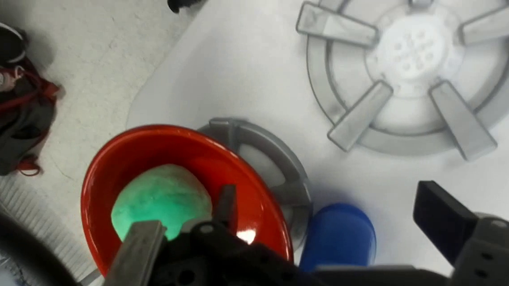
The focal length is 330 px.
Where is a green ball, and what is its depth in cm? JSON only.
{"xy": [166, 197], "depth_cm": 22.1}
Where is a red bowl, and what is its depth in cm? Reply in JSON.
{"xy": [150, 146], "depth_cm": 22.0}
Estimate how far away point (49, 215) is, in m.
1.06
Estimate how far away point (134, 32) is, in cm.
76.4
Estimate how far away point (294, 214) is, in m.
0.26
